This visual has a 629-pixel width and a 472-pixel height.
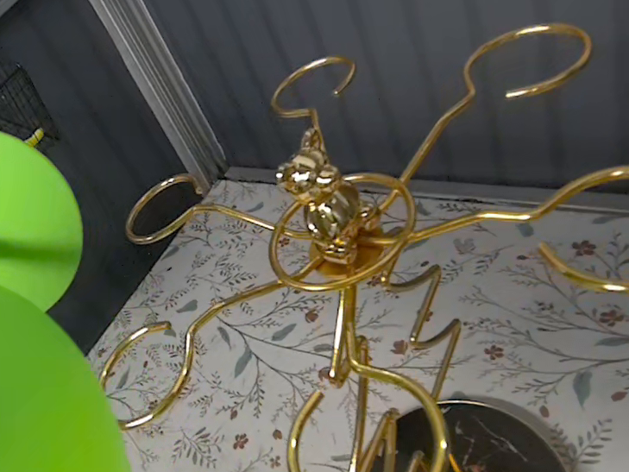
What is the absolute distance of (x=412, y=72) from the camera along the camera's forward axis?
65.7cm

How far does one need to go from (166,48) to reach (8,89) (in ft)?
0.77

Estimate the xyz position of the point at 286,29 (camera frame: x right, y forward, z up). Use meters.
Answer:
(-0.041, 0.692, 0.219)

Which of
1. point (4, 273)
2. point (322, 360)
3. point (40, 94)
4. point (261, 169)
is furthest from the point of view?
point (261, 169)

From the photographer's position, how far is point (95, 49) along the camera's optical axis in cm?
75.5

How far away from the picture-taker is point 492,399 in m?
0.52

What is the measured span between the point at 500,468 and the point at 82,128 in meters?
0.61

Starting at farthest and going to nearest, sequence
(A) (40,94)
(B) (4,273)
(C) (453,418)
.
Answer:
(A) (40,94)
(C) (453,418)
(B) (4,273)

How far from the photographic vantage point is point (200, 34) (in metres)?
0.76

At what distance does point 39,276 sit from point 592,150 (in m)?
0.56

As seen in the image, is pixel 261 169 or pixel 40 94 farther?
pixel 261 169

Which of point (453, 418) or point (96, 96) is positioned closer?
point (453, 418)

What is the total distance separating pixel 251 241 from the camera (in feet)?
2.51

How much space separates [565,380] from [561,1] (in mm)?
287

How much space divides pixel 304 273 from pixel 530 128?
1.446 feet

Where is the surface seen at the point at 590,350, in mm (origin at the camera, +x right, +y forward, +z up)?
(212, 518, -89)

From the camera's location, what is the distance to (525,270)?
59.4 cm

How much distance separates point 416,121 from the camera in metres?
0.70

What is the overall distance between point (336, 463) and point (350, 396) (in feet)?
0.21

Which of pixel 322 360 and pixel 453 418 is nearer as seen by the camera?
pixel 453 418

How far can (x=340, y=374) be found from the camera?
0.28 metres

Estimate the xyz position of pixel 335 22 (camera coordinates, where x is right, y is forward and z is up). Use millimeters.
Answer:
(13, 654, 210)

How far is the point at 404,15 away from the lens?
61.4 centimetres
